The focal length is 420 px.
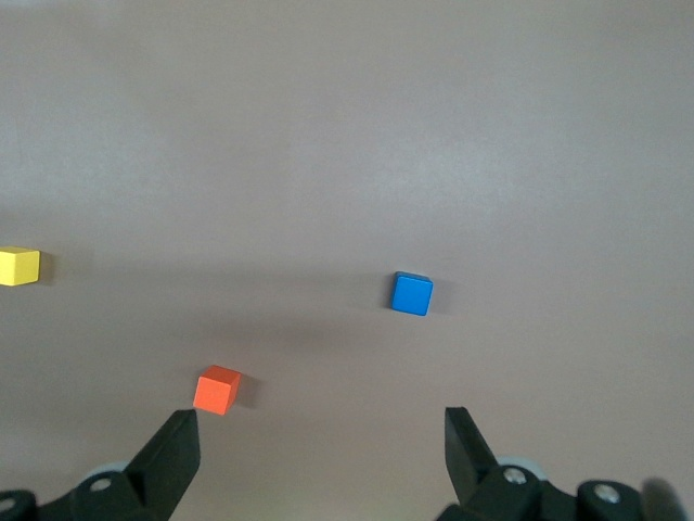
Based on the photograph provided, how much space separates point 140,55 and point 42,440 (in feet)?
2.12

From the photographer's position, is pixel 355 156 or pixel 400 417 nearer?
pixel 355 156

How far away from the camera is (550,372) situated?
0.64m

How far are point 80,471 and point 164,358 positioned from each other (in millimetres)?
257

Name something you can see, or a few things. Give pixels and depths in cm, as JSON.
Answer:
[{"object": "blue cube", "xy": [412, 293], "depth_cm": 58.5}, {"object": "yellow cube", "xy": [20, 266], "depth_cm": 62.4}]

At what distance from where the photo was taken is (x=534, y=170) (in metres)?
0.60

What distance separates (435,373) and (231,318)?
32.8cm

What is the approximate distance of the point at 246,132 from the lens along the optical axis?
2.031 ft

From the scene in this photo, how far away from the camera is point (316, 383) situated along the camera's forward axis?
66.0 centimetres

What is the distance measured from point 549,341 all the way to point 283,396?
1.373ft

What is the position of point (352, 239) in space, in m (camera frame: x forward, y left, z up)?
(0.629, -0.005, 0.034)

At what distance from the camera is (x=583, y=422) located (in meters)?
0.64

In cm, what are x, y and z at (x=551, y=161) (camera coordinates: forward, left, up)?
(59.9, -29.0, 14.5)

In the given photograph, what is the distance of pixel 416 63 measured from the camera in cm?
59.3

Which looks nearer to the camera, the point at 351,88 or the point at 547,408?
the point at 351,88

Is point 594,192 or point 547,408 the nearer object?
point 594,192

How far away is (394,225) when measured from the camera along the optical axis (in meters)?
0.62

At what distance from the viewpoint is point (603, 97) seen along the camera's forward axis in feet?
1.92
